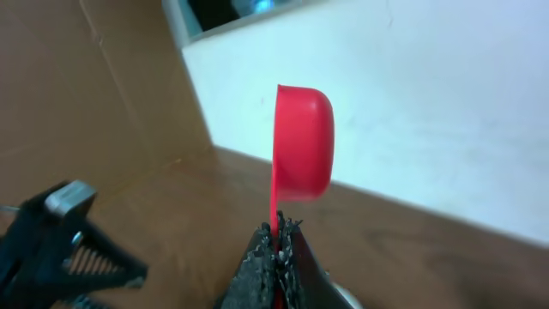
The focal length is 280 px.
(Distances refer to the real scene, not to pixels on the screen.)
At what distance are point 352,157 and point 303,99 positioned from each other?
47.9cm

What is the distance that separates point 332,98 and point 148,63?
0.618m

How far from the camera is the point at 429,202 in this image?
1.533 feet

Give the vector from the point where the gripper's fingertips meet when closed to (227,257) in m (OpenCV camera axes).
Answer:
(-0.076, 0.146, 0.388)

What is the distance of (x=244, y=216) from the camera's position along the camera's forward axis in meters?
0.580

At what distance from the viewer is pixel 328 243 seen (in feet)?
1.487

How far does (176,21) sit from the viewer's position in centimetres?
87.2

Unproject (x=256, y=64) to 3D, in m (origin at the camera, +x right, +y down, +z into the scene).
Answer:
(-0.035, -0.208, 0.655)

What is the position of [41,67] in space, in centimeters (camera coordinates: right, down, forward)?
(-58.8, -21.9, 70.4)

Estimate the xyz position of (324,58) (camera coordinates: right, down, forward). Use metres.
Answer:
(0.096, -0.171, 0.505)

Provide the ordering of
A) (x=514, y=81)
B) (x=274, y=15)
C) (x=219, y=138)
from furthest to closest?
(x=219, y=138), (x=274, y=15), (x=514, y=81)

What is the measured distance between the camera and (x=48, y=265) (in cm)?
18.8

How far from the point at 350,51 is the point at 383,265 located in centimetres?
33.5

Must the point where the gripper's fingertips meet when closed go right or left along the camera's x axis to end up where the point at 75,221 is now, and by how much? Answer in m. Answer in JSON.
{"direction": "left", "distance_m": 0.157}

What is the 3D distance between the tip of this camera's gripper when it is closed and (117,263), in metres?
0.190

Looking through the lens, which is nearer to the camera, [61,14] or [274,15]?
[274,15]

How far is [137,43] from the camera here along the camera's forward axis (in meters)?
0.828

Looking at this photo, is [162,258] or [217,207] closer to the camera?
[162,258]

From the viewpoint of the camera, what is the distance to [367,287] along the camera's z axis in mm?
365

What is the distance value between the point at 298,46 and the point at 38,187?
30.35 inches

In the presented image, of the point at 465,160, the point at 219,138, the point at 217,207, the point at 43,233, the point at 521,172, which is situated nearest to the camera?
the point at 43,233

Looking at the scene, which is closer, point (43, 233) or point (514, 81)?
point (43, 233)

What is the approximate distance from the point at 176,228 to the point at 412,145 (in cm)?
49.3

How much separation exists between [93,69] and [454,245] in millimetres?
923

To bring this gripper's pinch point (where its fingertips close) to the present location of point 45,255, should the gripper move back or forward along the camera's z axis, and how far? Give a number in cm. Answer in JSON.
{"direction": "forward", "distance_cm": 9.7}

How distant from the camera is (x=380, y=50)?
16.62 inches

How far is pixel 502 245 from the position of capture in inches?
14.54
